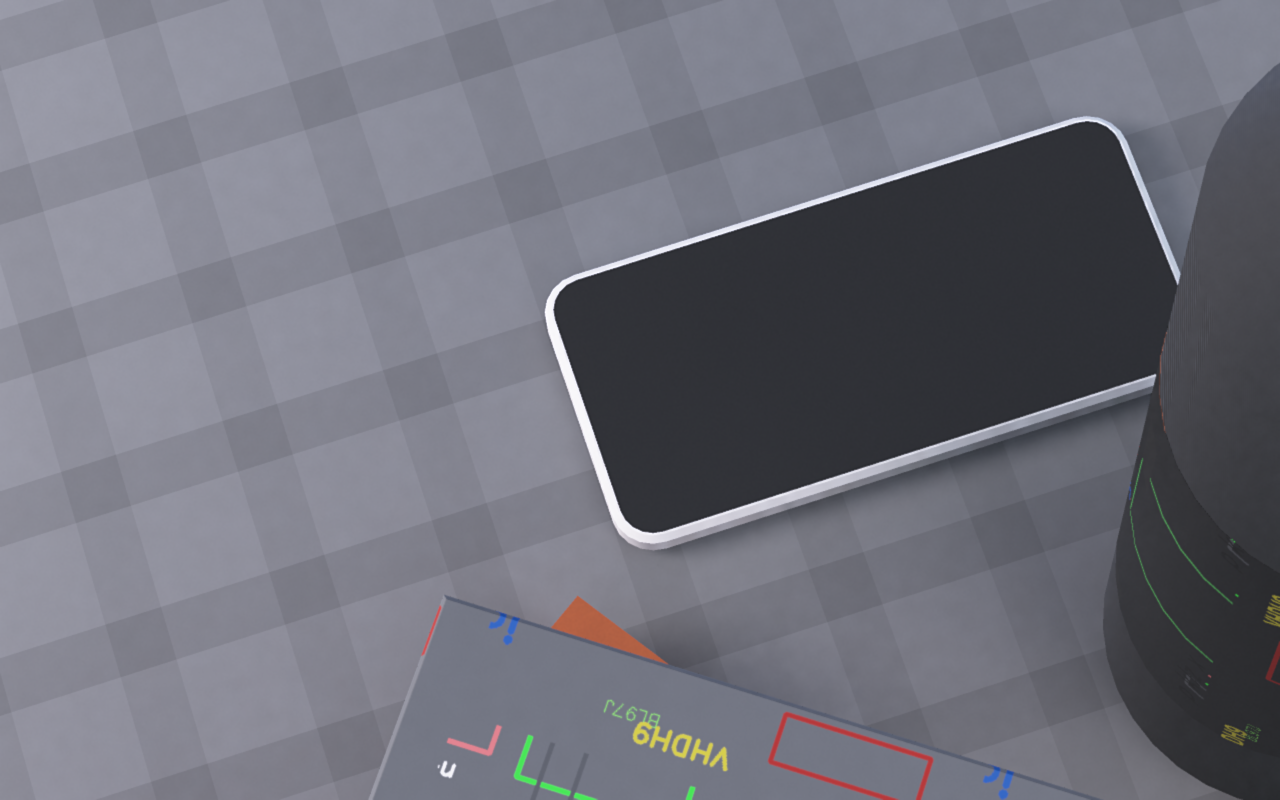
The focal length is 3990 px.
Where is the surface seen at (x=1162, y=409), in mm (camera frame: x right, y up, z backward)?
(102, -2, -781)

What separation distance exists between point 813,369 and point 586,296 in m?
0.057

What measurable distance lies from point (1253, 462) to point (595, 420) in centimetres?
24.4

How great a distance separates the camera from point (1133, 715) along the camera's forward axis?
918 millimetres

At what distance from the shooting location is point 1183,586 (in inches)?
32.24

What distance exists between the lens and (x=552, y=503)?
94.4 cm

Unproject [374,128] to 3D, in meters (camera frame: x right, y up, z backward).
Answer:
(-0.065, 0.067, -0.980)

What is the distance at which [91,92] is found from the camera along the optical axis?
38.84 inches

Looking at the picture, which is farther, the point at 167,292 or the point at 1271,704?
the point at 167,292

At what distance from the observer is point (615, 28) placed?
0.987m

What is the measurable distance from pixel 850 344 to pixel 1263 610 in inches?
7.08

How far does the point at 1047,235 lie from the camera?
0.955 m

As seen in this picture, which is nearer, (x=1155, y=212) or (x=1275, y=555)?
(x=1275, y=555)

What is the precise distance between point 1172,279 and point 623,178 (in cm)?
13.5

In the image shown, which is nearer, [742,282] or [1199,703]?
[1199,703]

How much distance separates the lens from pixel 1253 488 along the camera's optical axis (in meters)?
0.742

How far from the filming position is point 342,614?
36.87 inches
